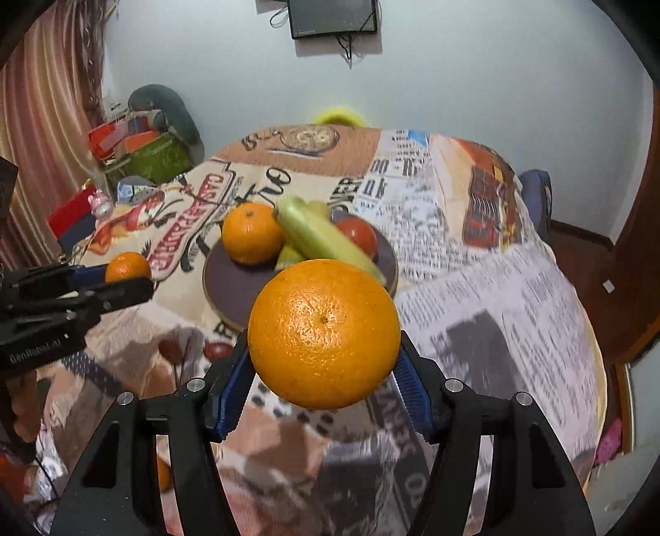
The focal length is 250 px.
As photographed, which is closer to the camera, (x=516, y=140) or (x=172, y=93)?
(x=516, y=140)

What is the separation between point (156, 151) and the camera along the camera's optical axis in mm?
1121

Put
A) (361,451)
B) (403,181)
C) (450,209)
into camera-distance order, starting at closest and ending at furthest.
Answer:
(361,451) < (450,209) < (403,181)

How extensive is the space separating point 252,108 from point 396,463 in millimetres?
1502

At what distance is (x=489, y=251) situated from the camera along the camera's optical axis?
0.831ft

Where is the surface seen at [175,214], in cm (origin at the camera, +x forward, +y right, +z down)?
(35.4, -23.5, -9.4)

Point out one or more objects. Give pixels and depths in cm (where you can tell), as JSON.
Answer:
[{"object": "grey-green cushion", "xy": [166, 107], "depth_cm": 104.2}, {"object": "green box", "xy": [154, 158], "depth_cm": 112.4}, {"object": "striped curtain", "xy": [46, 136]}]

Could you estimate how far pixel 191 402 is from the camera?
64mm

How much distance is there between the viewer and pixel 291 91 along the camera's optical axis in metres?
1.045

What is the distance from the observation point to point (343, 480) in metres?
0.130

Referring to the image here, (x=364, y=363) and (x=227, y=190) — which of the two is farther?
(x=227, y=190)

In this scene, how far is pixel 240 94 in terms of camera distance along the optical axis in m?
1.086

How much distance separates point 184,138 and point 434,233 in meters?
1.556

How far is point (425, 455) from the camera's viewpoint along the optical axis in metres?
0.135

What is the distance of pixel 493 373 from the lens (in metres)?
0.166

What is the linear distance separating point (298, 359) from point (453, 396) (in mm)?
53

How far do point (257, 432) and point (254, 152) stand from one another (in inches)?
19.53

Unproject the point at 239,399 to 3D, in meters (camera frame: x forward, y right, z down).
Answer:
(0.081, -0.030, 0.046)
